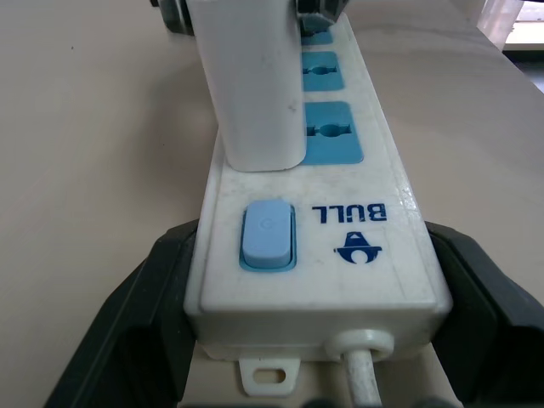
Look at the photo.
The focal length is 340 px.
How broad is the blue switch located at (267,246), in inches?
roughly 0.4in
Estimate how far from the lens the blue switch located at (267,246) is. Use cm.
7.4cm or so.
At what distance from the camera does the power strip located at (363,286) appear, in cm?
I'd say 7.0cm.
